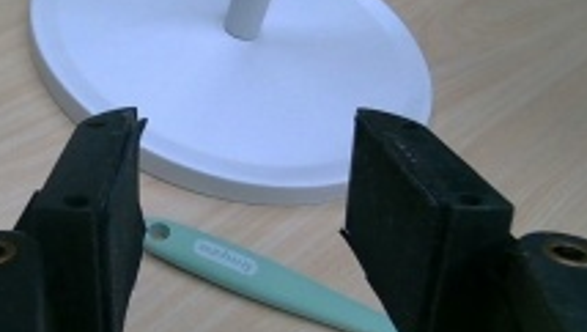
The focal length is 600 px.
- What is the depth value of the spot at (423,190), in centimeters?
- about 8.5cm
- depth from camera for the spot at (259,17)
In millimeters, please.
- about 299mm
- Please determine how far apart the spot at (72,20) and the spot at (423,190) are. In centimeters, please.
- about 23.1cm
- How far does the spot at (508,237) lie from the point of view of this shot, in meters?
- about 0.083m
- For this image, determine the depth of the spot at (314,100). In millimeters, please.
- about 290mm
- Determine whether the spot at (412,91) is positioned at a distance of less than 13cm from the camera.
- no
